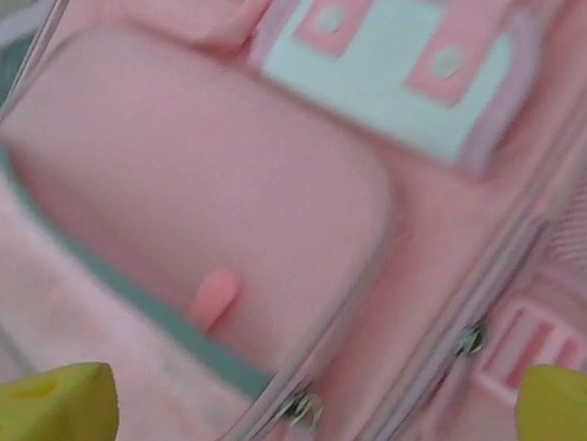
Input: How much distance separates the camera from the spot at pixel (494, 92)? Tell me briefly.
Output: The depth is 16.6 centimeters.
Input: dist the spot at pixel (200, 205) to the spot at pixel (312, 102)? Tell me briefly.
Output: Roughly 5.9 centimeters in a straight line.
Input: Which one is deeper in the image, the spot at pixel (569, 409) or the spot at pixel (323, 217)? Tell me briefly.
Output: It's the spot at pixel (323, 217).
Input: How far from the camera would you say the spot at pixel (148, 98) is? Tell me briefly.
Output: Roughly 23.4 centimeters.
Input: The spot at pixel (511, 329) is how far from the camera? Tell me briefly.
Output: That's 19.6 centimeters.
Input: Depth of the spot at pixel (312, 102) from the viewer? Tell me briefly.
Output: Around 20.2 centimeters.
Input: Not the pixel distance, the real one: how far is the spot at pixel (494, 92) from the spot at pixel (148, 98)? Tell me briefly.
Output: Estimated: 14.3 centimeters.
